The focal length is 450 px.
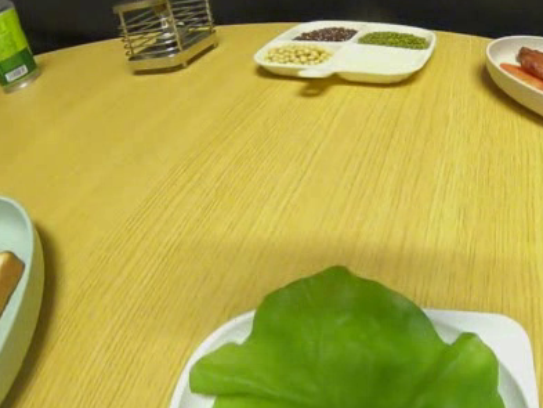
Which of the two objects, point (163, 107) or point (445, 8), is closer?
point (163, 107)

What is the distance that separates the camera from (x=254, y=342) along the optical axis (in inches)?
6.79

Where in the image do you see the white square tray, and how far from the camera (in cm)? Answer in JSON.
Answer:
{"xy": [514, 356], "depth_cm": 15.5}

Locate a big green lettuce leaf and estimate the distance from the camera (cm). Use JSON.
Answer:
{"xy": [346, 397], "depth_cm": 14.6}

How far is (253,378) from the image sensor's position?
0.526 ft

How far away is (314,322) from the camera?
6.72 inches

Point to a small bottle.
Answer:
(4, 38)

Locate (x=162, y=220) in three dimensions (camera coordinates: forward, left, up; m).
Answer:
(0.276, 0.068, -0.009)

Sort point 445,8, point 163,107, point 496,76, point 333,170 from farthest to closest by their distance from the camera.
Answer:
1. point 445,8
2. point 163,107
3. point 496,76
4. point 333,170

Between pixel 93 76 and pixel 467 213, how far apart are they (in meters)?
0.510

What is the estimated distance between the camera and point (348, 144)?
31.2 cm

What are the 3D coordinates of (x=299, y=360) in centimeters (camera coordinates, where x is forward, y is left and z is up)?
(16.1, -0.9, -6.7)

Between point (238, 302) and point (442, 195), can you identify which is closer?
point (238, 302)

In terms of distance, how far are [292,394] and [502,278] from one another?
0.408ft

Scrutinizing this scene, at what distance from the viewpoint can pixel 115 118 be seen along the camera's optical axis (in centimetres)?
41.6

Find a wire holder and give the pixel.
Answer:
(166, 24)

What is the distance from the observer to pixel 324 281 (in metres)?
0.184

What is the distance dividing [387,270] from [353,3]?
0.523 metres

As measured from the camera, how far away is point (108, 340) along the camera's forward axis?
209 millimetres

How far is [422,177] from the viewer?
272 millimetres

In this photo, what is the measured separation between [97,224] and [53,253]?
0.036 metres
